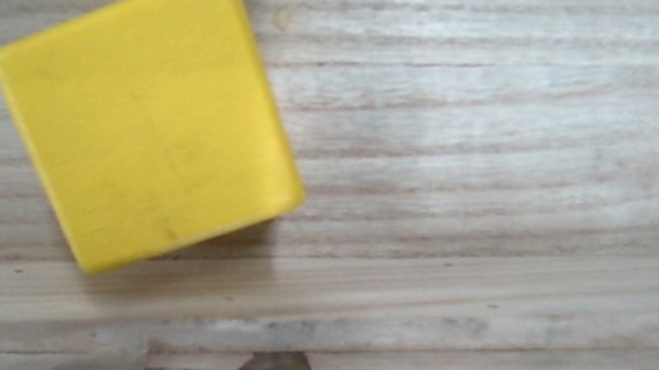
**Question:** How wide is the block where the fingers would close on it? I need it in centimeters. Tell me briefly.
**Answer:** Best guess: 5.1 centimeters.

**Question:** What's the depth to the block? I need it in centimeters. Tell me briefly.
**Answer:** 12.0 centimeters or so.

